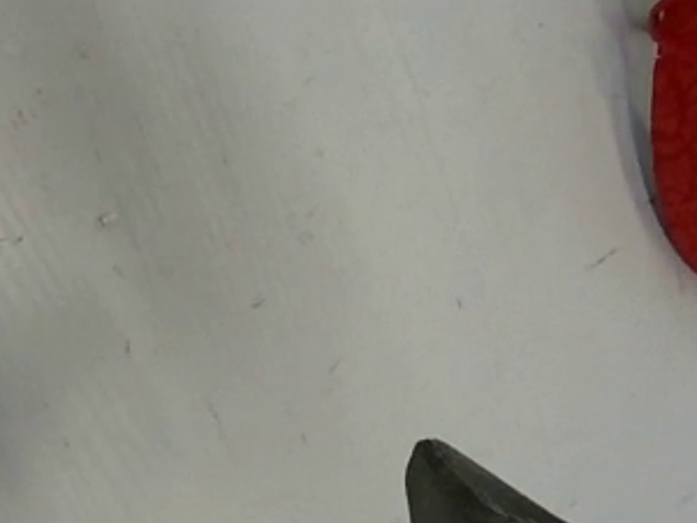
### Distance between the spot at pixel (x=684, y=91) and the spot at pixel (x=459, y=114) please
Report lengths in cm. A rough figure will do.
7 centimetres.

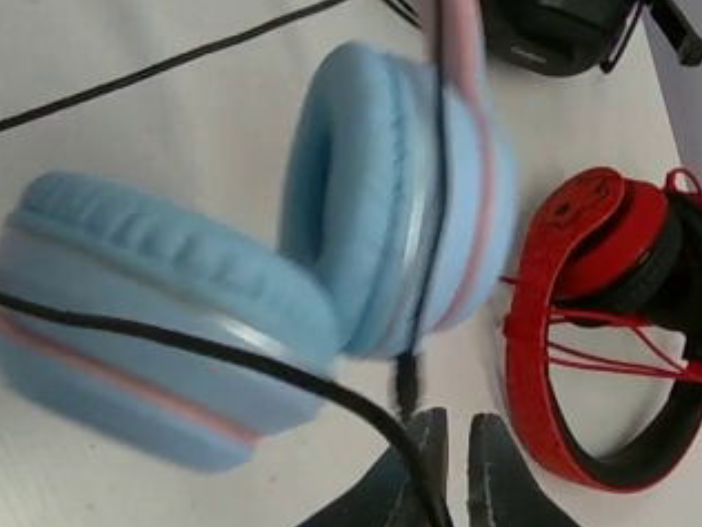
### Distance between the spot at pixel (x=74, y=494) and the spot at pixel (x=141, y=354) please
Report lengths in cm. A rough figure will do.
17 centimetres.

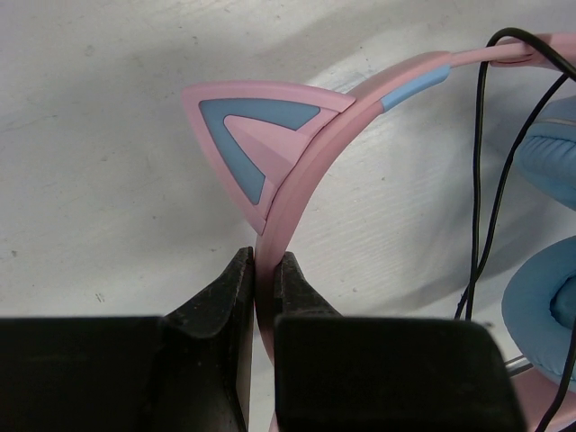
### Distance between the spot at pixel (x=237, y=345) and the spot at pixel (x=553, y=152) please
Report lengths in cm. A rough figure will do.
14 centimetres.

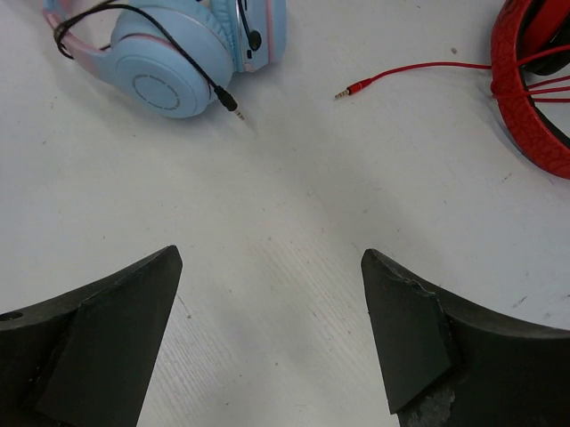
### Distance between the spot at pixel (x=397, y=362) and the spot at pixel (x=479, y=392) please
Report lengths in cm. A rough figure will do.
5 centimetres.

